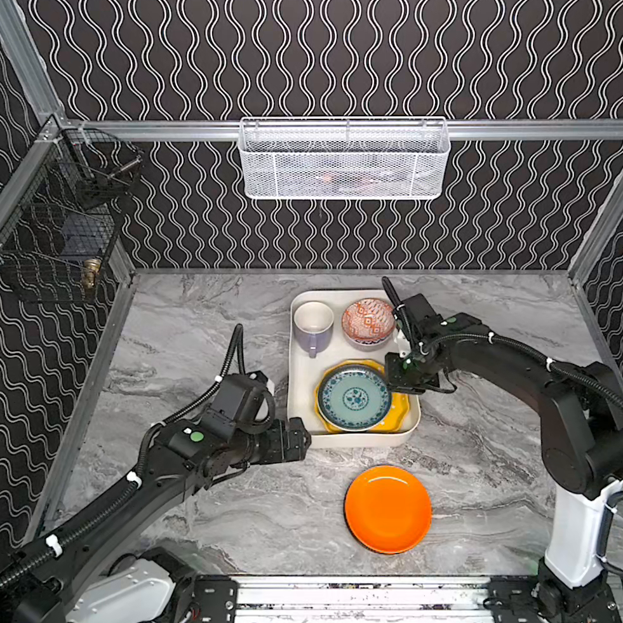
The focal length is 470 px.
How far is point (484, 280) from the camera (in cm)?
121.9
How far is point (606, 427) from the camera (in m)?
0.544
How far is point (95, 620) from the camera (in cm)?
50.4
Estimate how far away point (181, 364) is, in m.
1.042
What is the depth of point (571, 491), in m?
0.542
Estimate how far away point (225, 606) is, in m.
0.754
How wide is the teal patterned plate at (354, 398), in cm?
14.7
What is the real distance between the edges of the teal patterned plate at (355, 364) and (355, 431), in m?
0.144
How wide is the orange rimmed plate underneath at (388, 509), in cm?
15.1
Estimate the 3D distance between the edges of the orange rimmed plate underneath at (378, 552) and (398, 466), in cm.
14.8
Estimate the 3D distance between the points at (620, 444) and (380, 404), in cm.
48.6
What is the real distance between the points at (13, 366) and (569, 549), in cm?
90.9
